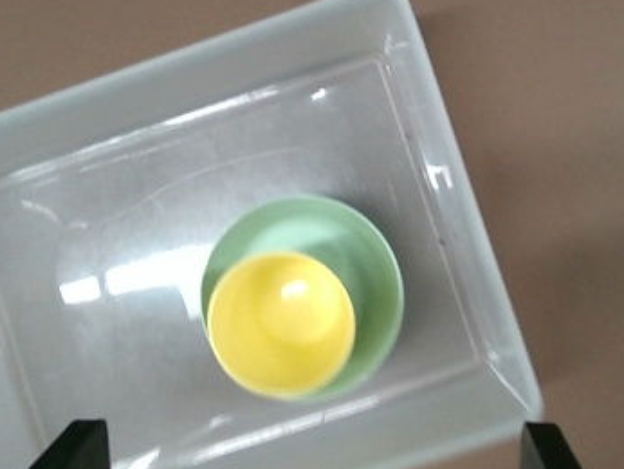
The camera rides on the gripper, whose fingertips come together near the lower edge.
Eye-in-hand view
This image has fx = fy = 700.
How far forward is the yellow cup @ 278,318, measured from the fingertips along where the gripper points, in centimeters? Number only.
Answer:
21.4
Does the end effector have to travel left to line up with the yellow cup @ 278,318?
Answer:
yes
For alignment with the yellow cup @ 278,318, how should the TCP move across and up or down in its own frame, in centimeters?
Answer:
left: 3.4; down: 2.0
